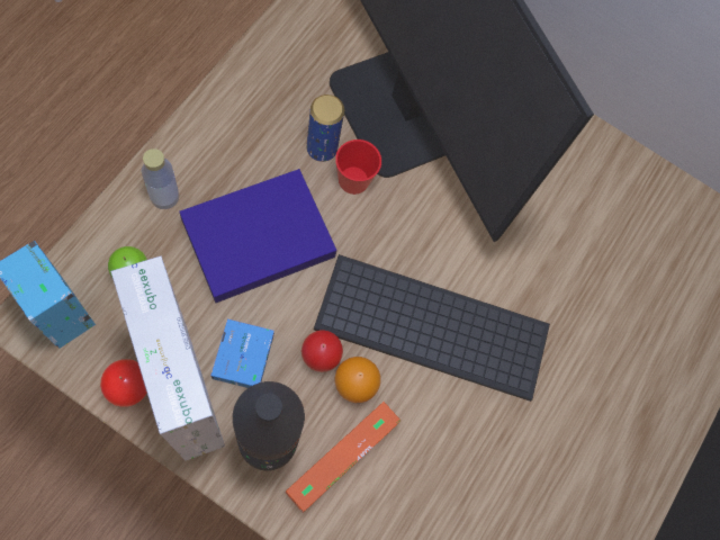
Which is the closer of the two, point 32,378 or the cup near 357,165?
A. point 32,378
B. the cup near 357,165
B
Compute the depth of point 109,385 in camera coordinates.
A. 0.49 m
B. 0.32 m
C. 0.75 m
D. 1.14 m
D
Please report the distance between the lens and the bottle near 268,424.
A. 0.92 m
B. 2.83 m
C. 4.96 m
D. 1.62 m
A
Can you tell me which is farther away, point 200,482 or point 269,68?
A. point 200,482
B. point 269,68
B
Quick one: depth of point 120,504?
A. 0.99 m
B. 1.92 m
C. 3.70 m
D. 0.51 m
B
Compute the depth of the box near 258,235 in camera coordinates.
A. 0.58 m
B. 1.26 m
B
